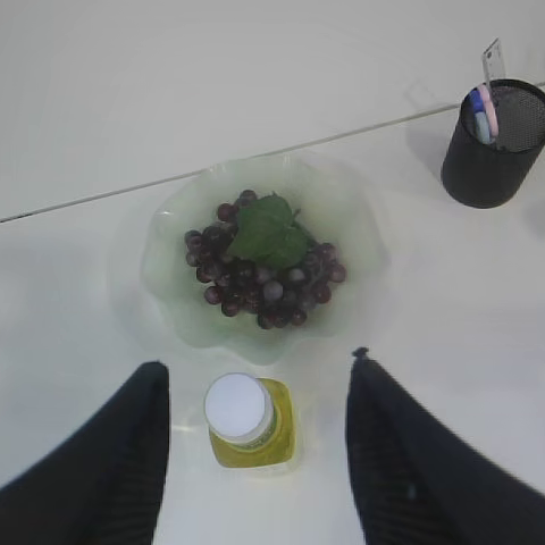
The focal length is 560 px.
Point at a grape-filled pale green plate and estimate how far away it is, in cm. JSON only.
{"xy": [326, 190], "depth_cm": 57.6}
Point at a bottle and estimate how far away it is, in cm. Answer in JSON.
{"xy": [250, 414], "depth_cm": 33.2}
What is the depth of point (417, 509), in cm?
7.7
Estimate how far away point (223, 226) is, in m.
0.558
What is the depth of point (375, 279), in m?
0.572
